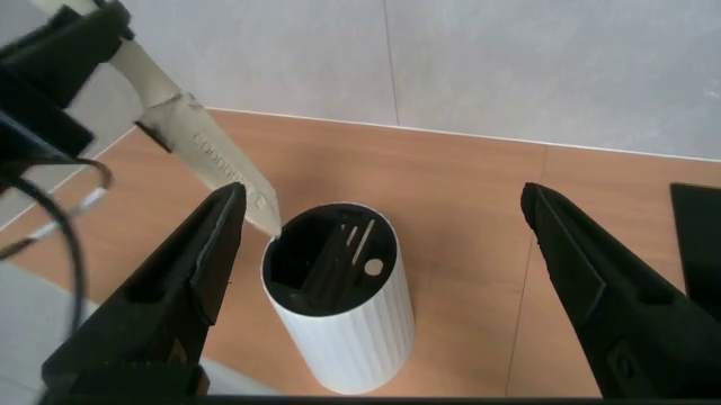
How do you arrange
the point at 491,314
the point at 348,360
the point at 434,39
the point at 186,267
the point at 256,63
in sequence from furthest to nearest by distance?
the point at 256,63
the point at 434,39
the point at 491,314
the point at 348,360
the point at 186,267

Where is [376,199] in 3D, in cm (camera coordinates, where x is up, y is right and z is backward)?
(0.6, 3.4, -72.6)

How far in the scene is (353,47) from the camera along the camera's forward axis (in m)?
0.76

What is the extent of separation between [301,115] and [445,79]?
0.40 metres

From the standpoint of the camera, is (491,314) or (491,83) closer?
(491,314)

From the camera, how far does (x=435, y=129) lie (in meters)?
0.81

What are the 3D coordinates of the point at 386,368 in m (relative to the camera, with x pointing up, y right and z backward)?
(-0.201, 0.033, -0.448)

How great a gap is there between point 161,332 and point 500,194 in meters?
0.68

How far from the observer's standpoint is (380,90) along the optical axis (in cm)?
80.4

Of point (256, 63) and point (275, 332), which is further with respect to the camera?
point (256, 63)

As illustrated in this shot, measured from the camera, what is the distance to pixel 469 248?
0.61 meters

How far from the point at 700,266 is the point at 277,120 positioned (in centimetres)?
89.9

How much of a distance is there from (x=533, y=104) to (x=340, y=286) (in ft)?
1.76

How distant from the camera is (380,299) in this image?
361mm

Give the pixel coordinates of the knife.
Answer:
[208,152]

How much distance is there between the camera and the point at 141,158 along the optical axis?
3.410ft

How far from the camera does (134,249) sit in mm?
764

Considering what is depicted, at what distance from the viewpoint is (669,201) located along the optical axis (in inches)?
23.74
